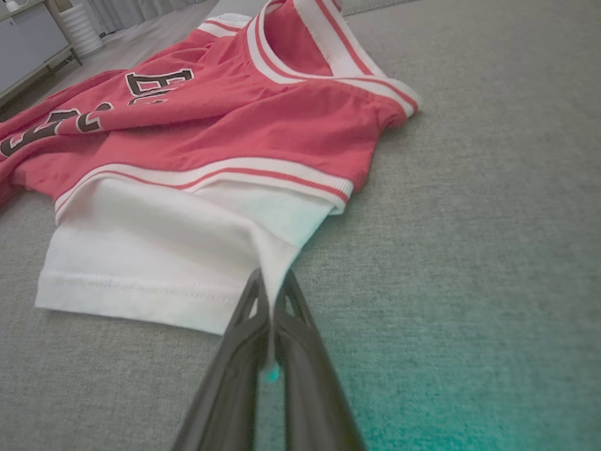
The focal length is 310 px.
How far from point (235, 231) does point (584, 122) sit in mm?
153

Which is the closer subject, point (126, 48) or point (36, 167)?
point (36, 167)

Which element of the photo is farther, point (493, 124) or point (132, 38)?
point (132, 38)

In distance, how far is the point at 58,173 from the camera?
18.6 cm

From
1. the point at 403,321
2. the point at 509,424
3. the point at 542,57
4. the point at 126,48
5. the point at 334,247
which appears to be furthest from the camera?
the point at 126,48

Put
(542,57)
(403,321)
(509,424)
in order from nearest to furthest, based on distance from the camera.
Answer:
(509,424), (403,321), (542,57)

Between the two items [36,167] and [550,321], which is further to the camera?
[36,167]

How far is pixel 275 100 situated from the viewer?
0.541 ft

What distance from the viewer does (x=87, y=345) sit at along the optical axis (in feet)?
0.379

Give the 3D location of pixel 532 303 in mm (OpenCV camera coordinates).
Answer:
(70, 24, 99)

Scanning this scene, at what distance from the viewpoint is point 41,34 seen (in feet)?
6.965

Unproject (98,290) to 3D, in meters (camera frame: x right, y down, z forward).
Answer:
(-0.089, 0.028, 0.128)

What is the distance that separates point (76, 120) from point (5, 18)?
2.716m

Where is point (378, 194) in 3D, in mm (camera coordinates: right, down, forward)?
(32, -12, 136)

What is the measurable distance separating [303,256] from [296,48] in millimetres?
160

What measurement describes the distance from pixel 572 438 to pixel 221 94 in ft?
0.671

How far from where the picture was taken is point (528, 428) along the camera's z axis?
0.080 meters

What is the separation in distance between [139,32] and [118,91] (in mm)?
3323

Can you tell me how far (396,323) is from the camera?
0.102 m

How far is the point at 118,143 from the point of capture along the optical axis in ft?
0.627

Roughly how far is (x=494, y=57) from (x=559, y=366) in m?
0.173

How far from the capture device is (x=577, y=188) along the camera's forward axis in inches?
4.79

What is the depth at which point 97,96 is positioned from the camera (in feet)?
0.910
